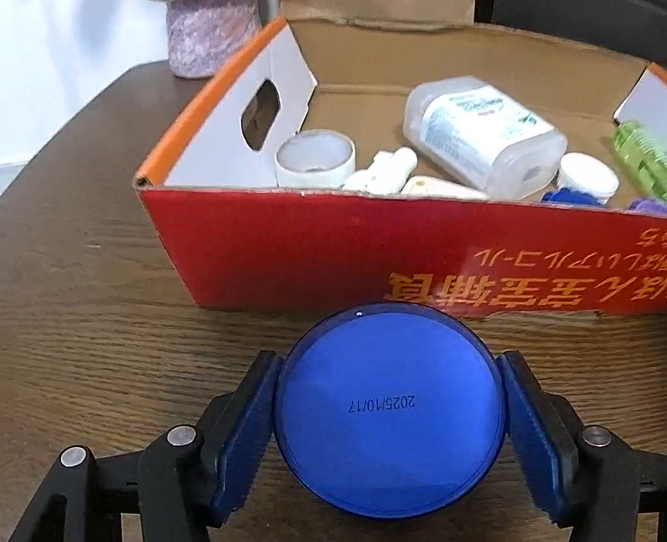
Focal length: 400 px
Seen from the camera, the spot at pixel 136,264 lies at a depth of 19.6 centimetres.
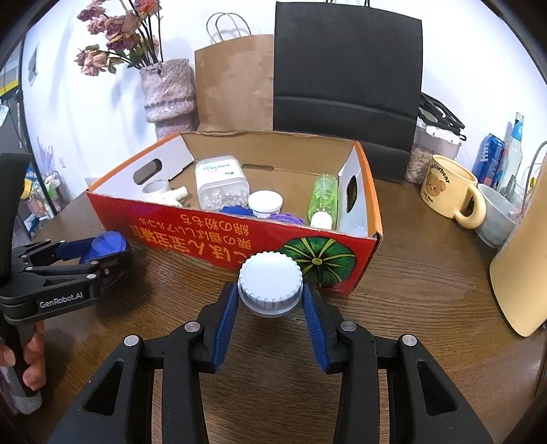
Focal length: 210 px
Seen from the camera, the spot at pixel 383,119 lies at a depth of 27.2 centimetres.
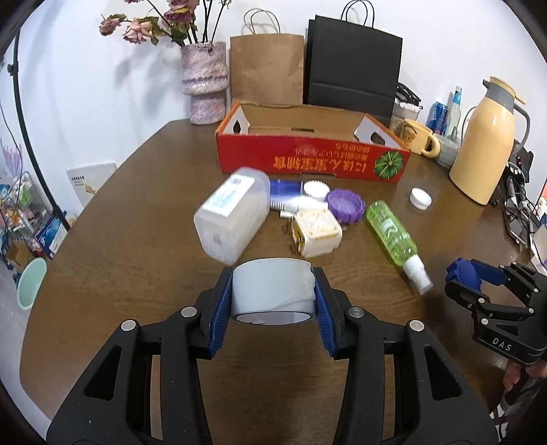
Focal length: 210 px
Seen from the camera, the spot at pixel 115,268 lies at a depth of 19.0 centimetres.
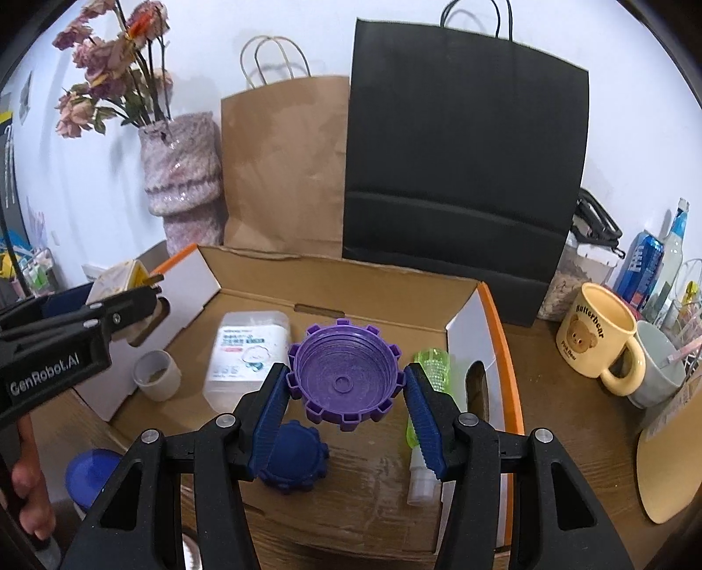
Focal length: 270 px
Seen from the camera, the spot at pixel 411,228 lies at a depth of 26.6 centimetres.
